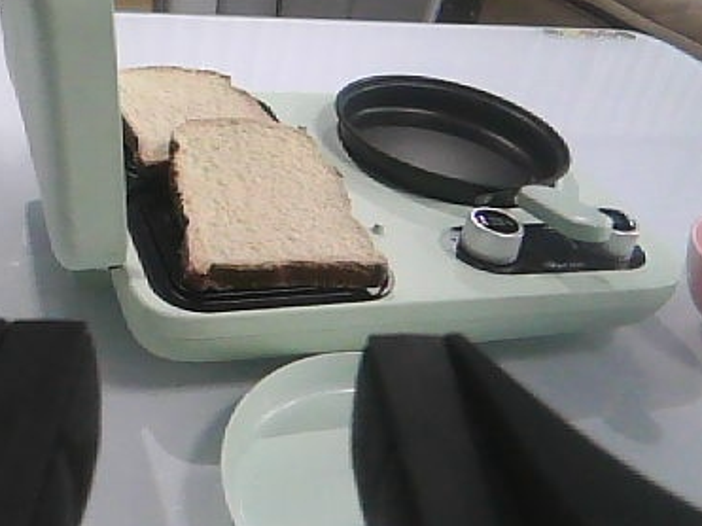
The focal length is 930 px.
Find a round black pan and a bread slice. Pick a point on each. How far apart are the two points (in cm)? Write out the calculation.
Round black pan: pixel (447, 140), depth ≈ 68.4 cm
Bread slice: pixel (262, 203), depth ≈ 50.9 cm
Gap across the image ≈ 14.8 cm
Depth gap = 68.4 - 50.9 = 17.5 cm
Distance = sqrt(gap across the image^2 + depth gap^2) = sqrt(14.8^2 + 17.5^2) = 22.9 cm
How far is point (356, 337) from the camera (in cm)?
49.3
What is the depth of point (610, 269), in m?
0.55
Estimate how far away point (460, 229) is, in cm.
56.0
